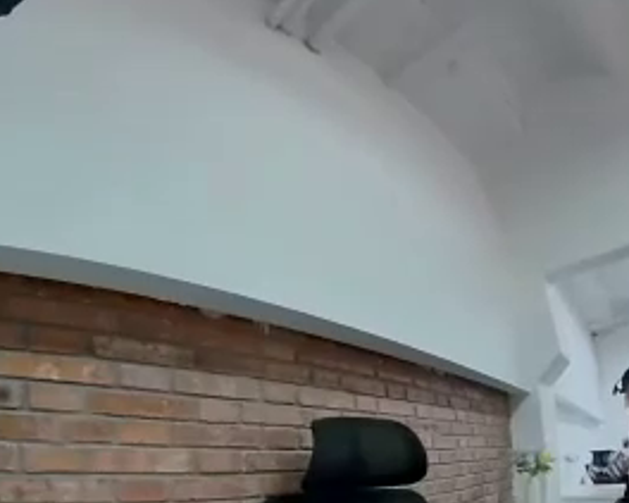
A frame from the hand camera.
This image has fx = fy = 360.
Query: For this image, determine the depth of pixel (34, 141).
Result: 59.7 centimeters.
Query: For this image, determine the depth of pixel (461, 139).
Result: 292.8 centimeters.
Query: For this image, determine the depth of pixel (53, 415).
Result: 48.6 centimeters.
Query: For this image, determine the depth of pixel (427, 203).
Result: 185.6 centimeters.
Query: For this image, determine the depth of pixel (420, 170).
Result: 201.4 centimeters.
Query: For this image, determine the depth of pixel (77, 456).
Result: 47.9 centimeters.
